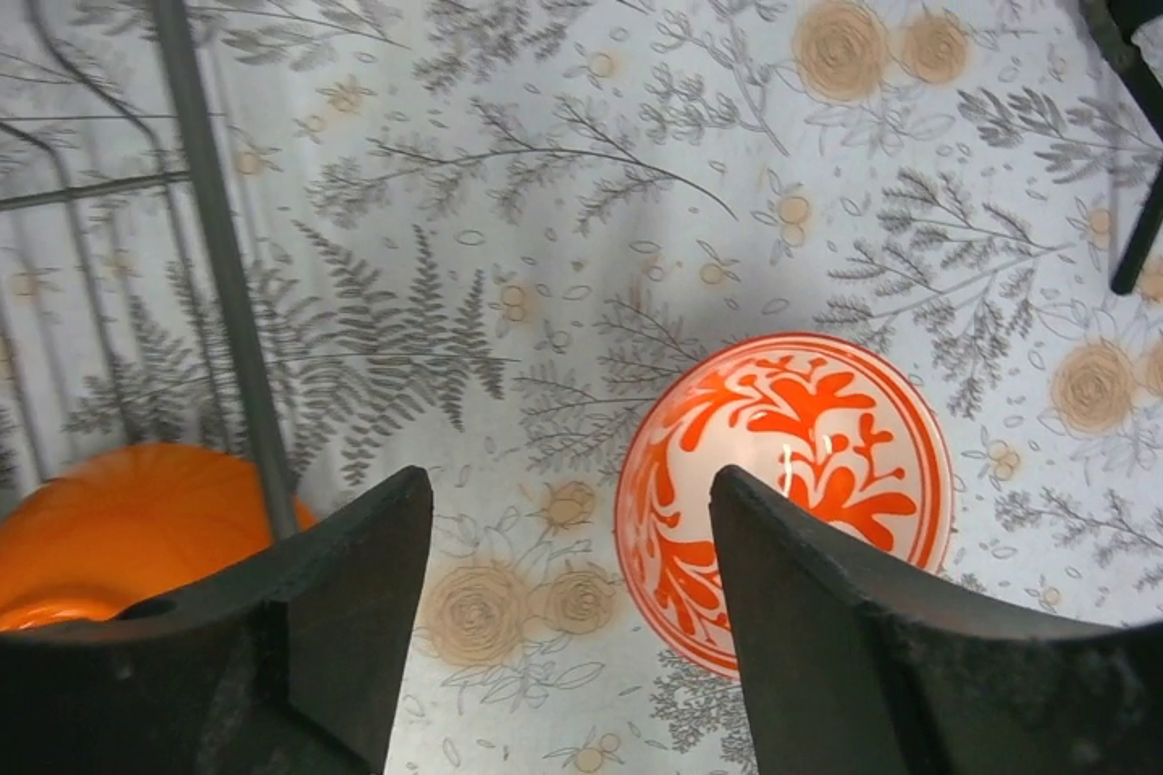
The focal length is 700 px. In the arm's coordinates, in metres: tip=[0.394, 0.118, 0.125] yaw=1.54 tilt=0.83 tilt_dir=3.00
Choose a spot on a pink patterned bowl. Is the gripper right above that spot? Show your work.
Pink patterned bowl: pixel (792, 407)
Going straight down, the gripper lands at: (534, 425)
Offset right in the picture ≈ 0.084 m
Offset up in the picture ≈ 0.010 m
Picture right, in the arm's axes = (cos(yaw), sin(yaw)) = (cos(1.54), sin(1.54)) = (0.031, 1.000)
Picture up, in the arm's axes = (-sin(yaw), cos(yaw)) = (-1.000, 0.031)
Move = offset right × picture right + offset up × picture up = 0.084 × (0.031, 1.000) + 0.010 × (-1.000, 0.031) = (-0.007, 0.084) m
New position = tip + move = (0.394, 0.118) + (-0.007, 0.084) = (0.387, 0.202) m
Distance to move = √((-0.007)² + 0.084²) = 0.084 m
Lined up (within 0.02 m)? 0.084 ≥ 0.02, so no
